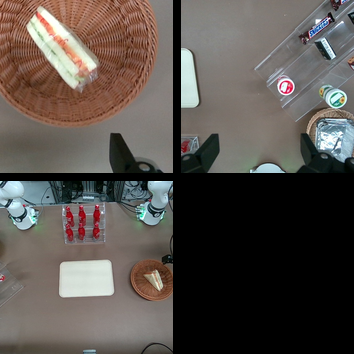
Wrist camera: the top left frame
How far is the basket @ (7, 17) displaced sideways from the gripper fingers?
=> Around 8.5 cm to the left.
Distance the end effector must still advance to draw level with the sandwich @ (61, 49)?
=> I'd say 15.4 cm.
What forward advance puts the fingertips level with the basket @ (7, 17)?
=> Still 21.4 cm.
